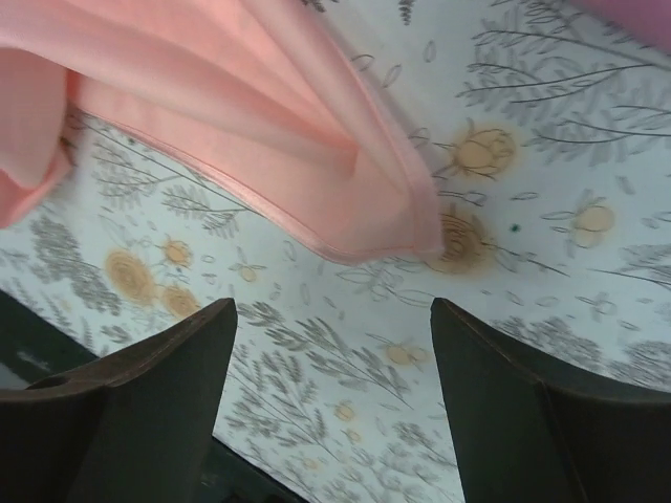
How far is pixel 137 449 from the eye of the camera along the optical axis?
77 millimetres

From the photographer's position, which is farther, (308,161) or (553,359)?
(308,161)

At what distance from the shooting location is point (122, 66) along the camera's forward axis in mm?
148

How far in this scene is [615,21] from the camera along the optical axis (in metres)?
0.115

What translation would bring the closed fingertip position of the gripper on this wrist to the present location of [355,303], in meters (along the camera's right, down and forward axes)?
(0.011, 0.004, 0.052)

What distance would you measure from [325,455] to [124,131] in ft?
0.747

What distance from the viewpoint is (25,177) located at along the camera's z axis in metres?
0.210

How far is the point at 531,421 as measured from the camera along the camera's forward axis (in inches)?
2.89

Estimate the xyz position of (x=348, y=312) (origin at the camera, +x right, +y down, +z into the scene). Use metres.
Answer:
(0.006, 0.028, 0.206)

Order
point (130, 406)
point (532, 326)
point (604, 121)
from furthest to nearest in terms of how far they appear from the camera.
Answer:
point (532, 326), point (604, 121), point (130, 406)

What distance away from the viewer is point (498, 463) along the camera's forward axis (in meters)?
0.088

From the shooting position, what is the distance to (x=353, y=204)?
171 millimetres

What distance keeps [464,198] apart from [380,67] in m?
0.058

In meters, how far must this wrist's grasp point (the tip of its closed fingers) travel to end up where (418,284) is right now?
0.051

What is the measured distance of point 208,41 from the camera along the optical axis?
0.169 m

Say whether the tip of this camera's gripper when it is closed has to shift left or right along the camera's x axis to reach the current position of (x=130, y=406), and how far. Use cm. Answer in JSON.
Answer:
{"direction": "left", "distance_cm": 3.6}

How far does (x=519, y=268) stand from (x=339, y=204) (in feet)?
0.254

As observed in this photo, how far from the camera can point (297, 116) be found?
6.57 inches

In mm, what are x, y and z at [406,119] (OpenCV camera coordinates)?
(26, -51, 153)

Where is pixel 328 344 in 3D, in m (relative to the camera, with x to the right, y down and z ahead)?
(-0.004, 0.047, 0.222)

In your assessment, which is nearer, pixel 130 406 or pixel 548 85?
pixel 130 406

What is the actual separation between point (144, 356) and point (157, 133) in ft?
0.476

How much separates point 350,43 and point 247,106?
45 millimetres

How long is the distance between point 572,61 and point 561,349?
0.361 ft

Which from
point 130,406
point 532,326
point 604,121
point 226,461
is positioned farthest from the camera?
point 226,461

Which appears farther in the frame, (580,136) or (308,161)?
(308,161)

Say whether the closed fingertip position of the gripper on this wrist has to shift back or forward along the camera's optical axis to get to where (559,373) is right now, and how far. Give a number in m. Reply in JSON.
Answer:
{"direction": "back", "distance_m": 0.069}
